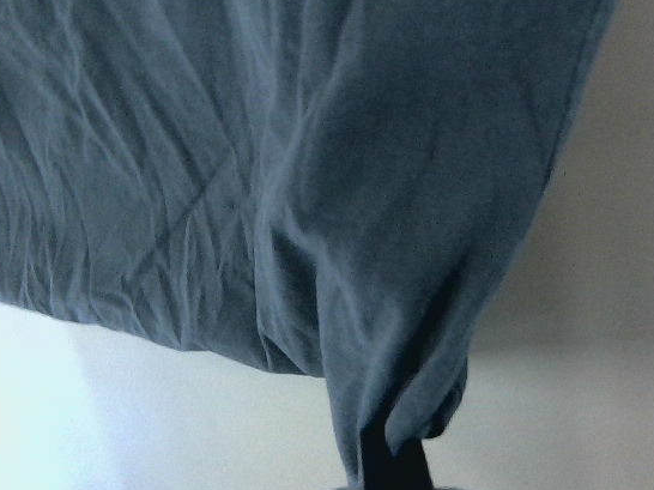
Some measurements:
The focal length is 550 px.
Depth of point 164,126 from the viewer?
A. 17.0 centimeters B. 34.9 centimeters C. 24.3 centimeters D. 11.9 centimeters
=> C
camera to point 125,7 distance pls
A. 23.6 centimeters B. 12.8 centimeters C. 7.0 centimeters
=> A
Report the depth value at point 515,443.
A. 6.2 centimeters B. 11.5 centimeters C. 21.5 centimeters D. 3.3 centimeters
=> C
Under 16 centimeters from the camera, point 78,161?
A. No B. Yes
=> A
